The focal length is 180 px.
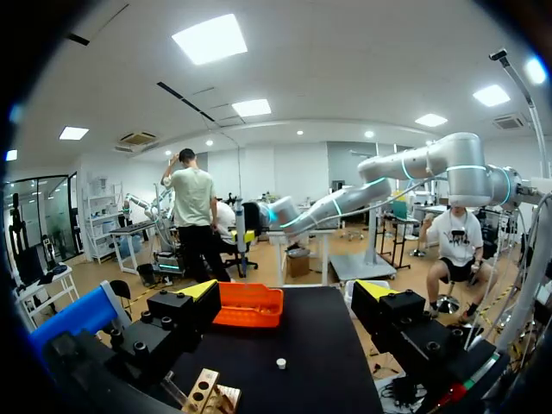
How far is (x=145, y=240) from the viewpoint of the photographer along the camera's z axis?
13.500 ft

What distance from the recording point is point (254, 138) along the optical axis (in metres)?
4.435

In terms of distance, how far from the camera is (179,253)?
7.926 feet

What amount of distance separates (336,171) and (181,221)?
15.480 feet

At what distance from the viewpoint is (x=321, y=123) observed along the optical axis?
356.1 centimetres

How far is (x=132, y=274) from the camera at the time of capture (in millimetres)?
2167

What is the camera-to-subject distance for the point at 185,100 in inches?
79.39

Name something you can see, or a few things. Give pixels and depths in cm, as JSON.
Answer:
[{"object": "orange tray", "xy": [247, 304], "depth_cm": 62.1}, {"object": "stopper", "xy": [281, 363], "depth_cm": 32.9}]

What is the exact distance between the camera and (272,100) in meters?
2.580

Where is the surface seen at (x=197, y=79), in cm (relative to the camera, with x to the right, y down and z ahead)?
(-107.1, -166.8, 160.0)

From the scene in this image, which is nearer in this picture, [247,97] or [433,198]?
[247,97]

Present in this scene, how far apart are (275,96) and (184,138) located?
243.6 centimetres

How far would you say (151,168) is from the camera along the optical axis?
465.2 centimetres

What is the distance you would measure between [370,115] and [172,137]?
4.442m

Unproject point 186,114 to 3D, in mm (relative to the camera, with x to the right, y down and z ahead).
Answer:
(-1690, -1754, 2496)

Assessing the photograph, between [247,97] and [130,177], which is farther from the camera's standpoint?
[130,177]

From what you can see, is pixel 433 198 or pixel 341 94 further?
pixel 433 198

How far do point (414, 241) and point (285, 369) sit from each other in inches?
162.49
